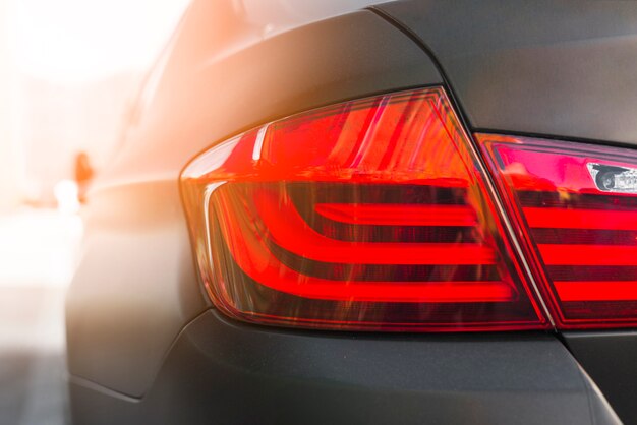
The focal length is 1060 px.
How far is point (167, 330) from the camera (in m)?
1.126
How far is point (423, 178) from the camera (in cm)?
99.3
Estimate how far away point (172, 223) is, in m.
1.151
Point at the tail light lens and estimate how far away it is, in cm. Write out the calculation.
Pixel: (356, 223)
Edges: (182, 192), (512, 250)
Span in the image = sqrt((512 - 182)^2 + (250 - 192)^2) = 335 px
Physical span: about 32.0 cm
Distance = focal length * physical span / span in the image = 1060 * 32.0 / 335 = 101.3 cm
